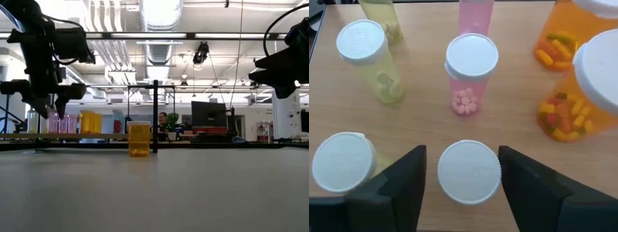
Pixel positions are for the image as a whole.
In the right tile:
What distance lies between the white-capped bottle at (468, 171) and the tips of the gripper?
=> Roughly 0.9 in.
